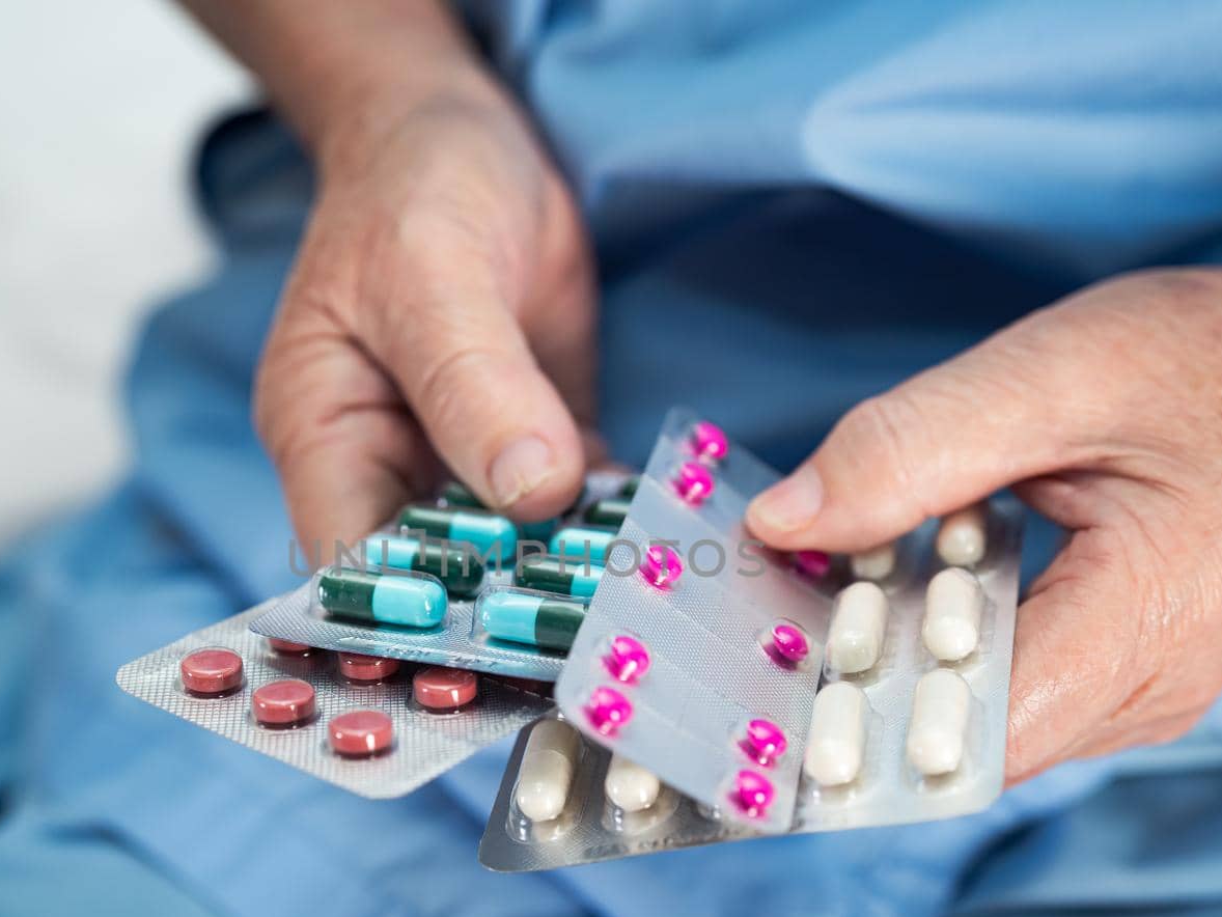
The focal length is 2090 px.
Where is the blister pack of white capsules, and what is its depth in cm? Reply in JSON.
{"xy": [733, 656], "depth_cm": 36.8}
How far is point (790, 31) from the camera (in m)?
0.461
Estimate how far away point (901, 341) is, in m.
0.469
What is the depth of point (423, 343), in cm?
41.1
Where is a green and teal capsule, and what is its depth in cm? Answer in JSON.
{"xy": [382, 598], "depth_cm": 36.4}
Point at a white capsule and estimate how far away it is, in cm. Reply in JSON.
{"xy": [938, 722], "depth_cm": 34.5}
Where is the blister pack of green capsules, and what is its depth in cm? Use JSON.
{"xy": [460, 586], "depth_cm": 38.1}
